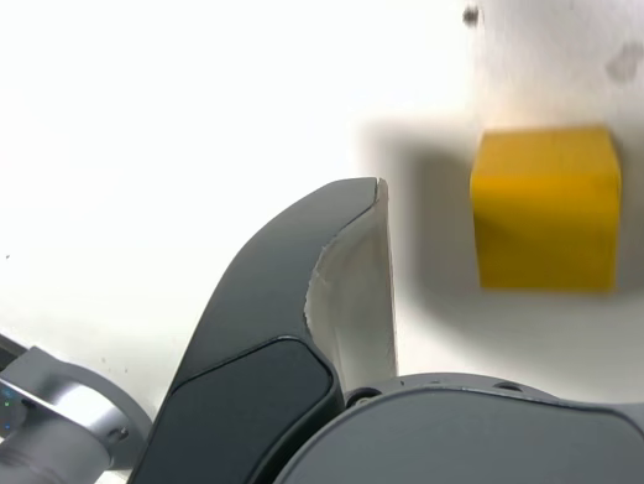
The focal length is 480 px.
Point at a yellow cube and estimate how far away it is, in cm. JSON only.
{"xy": [546, 187], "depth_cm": 13.5}
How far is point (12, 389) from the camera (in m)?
0.317
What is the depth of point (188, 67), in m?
0.191
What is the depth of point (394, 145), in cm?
18.4
